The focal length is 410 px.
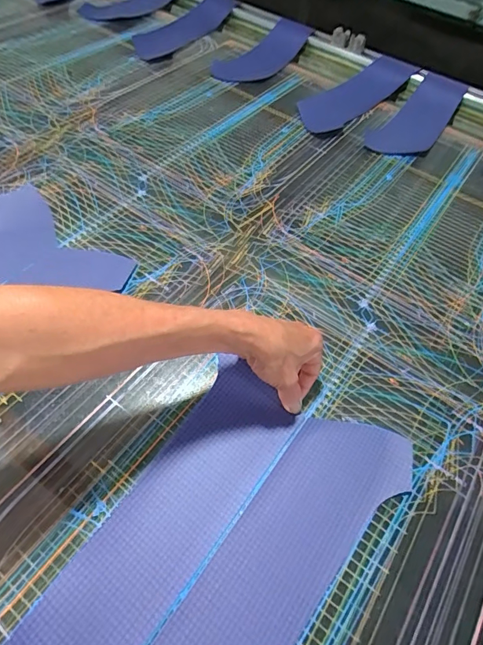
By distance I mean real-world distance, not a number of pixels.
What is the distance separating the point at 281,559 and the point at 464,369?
307 mm

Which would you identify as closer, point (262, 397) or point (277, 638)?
point (277, 638)

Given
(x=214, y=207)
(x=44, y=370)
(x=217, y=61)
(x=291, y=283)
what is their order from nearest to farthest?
(x=44, y=370) → (x=291, y=283) → (x=214, y=207) → (x=217, y=61)

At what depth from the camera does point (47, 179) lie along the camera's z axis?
2.096 feet

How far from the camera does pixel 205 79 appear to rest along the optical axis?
818 millimetres

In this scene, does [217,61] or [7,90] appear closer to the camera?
[7,90]

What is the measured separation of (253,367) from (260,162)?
1.416ft

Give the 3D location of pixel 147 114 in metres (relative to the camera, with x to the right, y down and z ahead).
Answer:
(-0.166, -0.369, 0.735)

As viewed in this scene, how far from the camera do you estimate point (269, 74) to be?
840mm

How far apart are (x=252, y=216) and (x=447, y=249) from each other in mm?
293

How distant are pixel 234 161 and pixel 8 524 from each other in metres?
0.586

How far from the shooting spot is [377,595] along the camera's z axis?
361 mm

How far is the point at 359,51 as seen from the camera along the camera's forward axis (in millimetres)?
886

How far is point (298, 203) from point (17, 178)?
43.6 cm

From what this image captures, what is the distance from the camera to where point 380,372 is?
0.488 metres

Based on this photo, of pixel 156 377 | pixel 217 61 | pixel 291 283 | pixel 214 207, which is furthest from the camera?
pixel 217 61

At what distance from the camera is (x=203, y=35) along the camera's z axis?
92.6 centimetres

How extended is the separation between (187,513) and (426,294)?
1.346ft

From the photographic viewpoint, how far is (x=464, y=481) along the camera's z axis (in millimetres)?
423

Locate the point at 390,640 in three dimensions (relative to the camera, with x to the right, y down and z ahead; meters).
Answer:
(0.124, 0.264, 0.344)

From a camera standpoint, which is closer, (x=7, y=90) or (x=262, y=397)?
(x=262, y=397)

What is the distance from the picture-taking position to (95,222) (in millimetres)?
594

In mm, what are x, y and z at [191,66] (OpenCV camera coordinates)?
(-103, -527, 852)
